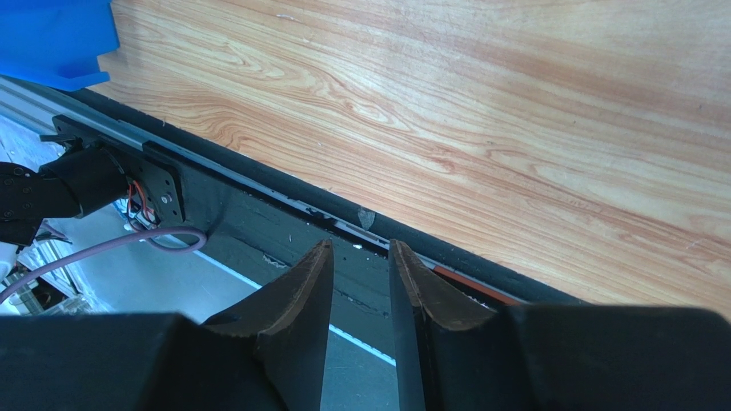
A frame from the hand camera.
Along the approach direction, how far is the blue bin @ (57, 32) past the fingertips?

Estimated 18.8cm.

Which way should I jog the tool to line it up with the blue bin, left or right?

It's left for the blue bin.

